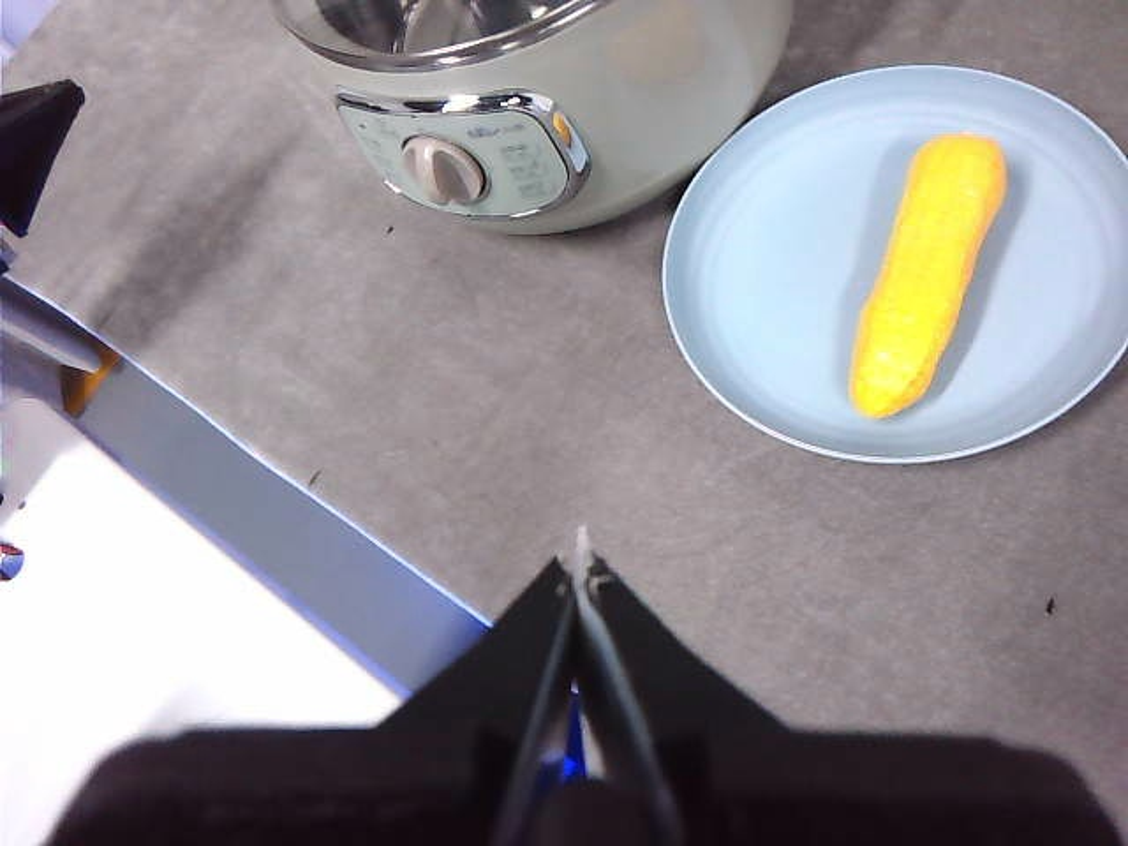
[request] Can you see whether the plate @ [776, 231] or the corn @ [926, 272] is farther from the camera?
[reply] the plate
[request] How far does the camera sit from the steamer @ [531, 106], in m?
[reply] 0.331 metres
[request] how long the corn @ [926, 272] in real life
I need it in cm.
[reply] 12.8 centimetres
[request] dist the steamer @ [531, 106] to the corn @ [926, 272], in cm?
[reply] 17.6 centimetres
